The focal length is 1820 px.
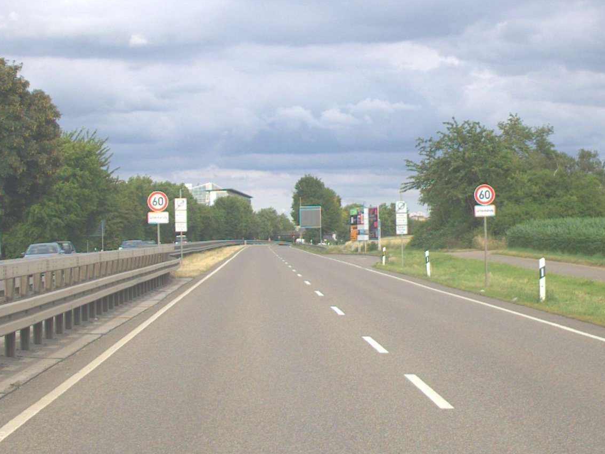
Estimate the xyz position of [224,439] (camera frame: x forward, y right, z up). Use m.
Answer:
(13.29, -0.57, -1.54)

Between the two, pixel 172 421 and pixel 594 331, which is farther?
pixel 594 331

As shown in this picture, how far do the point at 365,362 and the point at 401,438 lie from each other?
25.8 ft

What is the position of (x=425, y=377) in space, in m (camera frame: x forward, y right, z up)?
(19.19, 1.29, -1.56)

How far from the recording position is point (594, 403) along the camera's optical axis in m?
16.5

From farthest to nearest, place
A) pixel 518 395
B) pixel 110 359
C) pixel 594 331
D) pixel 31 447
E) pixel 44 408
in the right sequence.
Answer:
pixel 594 331 → pixel 110 359 → pixel 518 395 → pixel 44 408 → pixel 31 447

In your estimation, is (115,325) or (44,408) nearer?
(44,408)

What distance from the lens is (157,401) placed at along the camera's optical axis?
16.3 metres

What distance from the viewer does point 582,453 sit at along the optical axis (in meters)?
12.7

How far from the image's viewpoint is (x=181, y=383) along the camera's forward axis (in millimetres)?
18272

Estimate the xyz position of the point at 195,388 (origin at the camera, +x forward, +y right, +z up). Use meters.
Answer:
(17.59, -1.04, -1.55)

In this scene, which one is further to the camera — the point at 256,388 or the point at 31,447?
the point at 256,388

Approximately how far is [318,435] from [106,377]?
564 centimetres

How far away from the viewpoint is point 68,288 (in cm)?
2489

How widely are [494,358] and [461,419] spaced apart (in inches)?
289

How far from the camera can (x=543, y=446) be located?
42.8 feet

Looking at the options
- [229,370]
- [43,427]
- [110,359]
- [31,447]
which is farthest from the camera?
[110,359]

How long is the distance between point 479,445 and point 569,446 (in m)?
0.65

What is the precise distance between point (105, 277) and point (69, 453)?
1780cm

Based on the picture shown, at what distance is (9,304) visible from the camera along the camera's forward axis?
64.6 ft

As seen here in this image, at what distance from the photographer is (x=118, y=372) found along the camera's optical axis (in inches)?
772

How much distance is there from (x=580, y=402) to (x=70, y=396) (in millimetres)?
4648

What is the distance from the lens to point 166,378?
1887 centimetres
